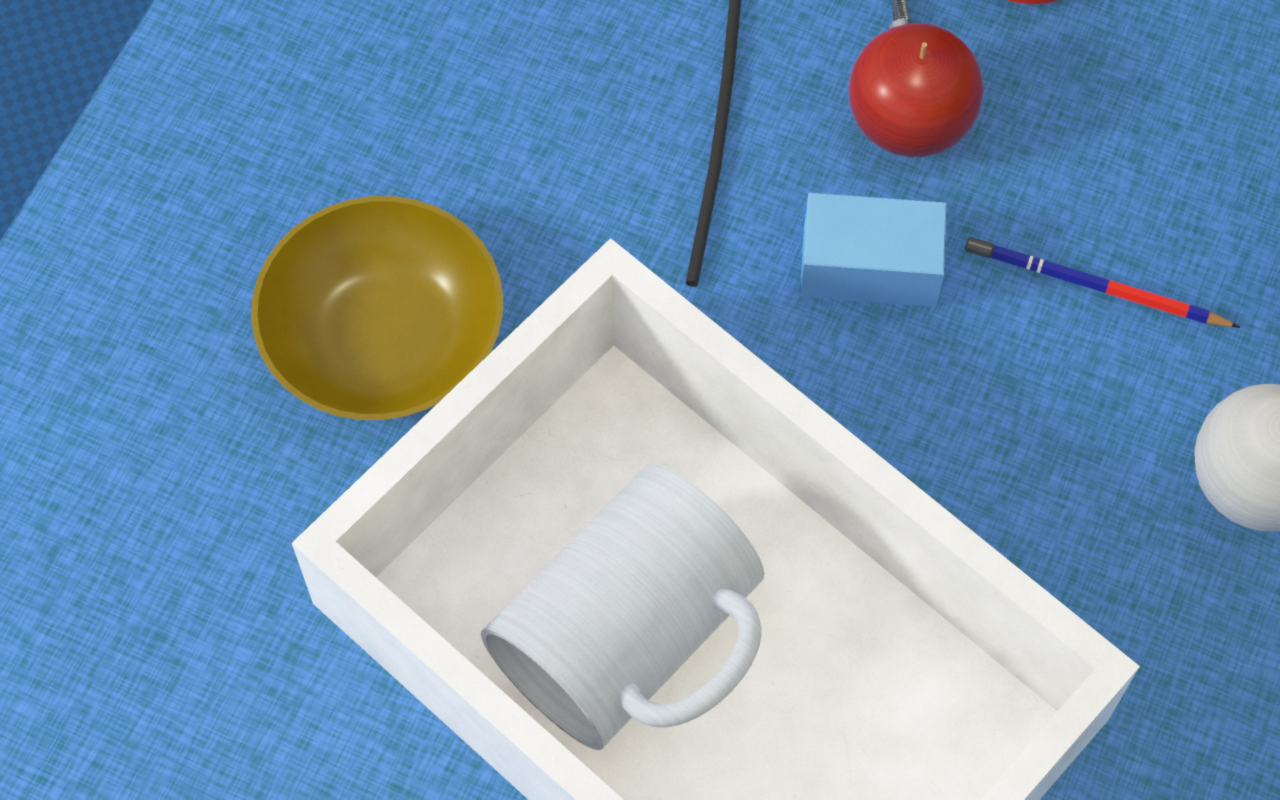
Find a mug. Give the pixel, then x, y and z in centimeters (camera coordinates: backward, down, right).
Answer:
[631,611], at (-102.4, 8.9, -0.4)

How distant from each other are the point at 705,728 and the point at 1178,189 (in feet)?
1.189

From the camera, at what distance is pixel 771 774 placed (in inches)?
41.97

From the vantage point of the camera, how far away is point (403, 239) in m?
1.164

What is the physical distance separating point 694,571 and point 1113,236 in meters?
0.297

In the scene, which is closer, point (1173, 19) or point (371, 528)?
point (371, 528)

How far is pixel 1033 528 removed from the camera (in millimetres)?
1118

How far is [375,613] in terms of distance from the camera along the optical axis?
3.350 feet

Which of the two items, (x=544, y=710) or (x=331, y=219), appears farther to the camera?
(x=331, y=219)

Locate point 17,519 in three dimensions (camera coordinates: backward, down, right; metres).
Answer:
(-1.120, 0.055, -0.287)

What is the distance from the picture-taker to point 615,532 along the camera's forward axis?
1.041 m

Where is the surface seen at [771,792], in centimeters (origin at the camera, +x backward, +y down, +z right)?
(-106.3, 17.2, 5.8)

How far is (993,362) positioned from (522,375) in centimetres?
23.2

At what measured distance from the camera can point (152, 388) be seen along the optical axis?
114.8cm

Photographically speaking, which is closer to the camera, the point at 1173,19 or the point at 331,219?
the point at 331,219

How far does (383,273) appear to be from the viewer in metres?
1.169

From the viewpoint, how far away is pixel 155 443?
3.726 ft

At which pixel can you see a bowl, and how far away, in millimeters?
(376,307), 1161 millimeters

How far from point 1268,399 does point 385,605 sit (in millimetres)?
399
